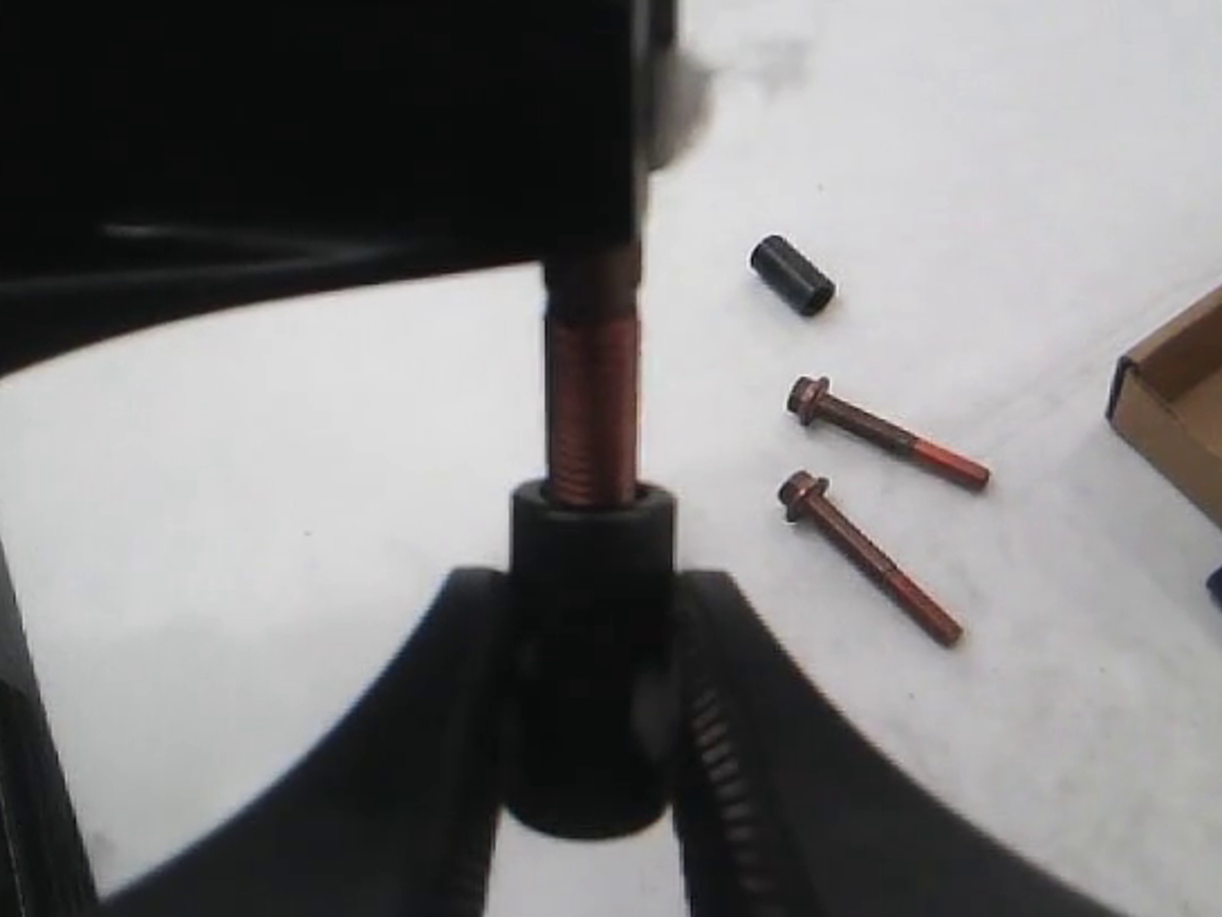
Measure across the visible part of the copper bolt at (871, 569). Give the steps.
True size: about 7.0 cm
Edge pixels: (789, 479), (937, 642)
Size in pixels = sqrt((937 - 789)^2 + (642 - 479)^2) = 220 px
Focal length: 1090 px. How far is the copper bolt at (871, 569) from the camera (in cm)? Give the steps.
Depth = focal length * true size / size in pixels = 1090 * 7.0 / 220 = 34.7 cm
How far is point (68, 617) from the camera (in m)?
0.439
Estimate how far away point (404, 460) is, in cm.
44.5
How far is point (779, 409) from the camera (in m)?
0.420
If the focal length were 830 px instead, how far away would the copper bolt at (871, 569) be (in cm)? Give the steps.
Depth = focal length * true size / size in pixels = 830 * 7.0 / 220 = 26.4 cm
